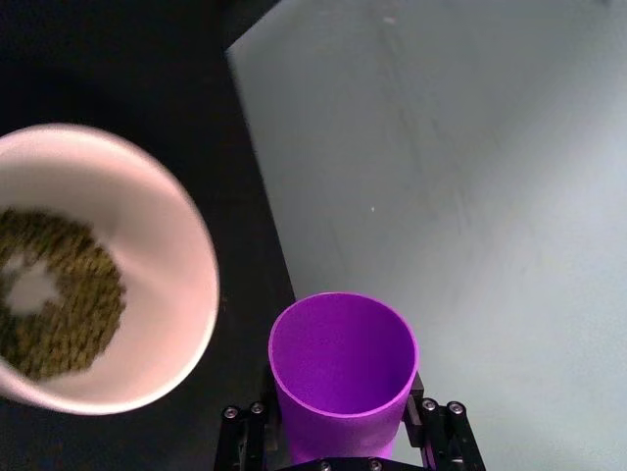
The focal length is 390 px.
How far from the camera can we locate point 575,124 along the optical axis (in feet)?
1.910

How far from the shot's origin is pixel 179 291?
0.236 meters

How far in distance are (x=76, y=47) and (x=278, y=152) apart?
0.525 m

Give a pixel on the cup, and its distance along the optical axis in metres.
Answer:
(343, 364), 0.164 metres

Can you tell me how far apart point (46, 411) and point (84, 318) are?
0.051 metres

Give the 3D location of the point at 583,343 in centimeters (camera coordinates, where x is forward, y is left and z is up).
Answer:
(57.4, -40.7, -16.2)

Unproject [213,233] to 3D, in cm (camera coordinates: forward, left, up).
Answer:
(36.7, 9.5, 0.3)

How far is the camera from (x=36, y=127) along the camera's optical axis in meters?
0.249

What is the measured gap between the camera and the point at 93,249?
0.770 ft

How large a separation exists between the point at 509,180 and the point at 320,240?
0.350 meters

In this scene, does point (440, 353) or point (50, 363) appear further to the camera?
point (440, 353)

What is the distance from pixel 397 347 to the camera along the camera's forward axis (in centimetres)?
15.0

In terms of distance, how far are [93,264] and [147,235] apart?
0.035 m

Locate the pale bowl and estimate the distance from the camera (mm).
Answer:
[191,246], 241 mm

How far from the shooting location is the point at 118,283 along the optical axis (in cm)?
24.4

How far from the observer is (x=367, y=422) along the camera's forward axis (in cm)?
11.8

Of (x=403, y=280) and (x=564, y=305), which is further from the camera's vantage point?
(x=403, y=280)

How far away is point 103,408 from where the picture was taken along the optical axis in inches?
6.08

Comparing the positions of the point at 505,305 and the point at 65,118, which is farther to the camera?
the point at 505,305
